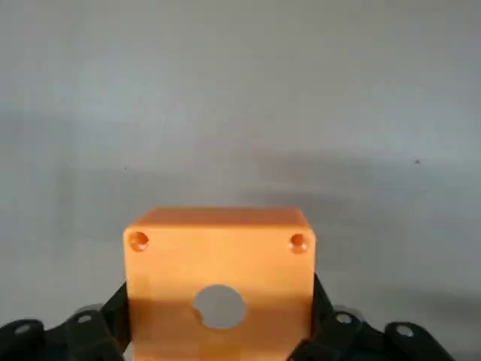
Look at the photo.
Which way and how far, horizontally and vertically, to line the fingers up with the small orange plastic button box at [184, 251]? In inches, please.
That's 0.5 in to the left and 1.2 in up.
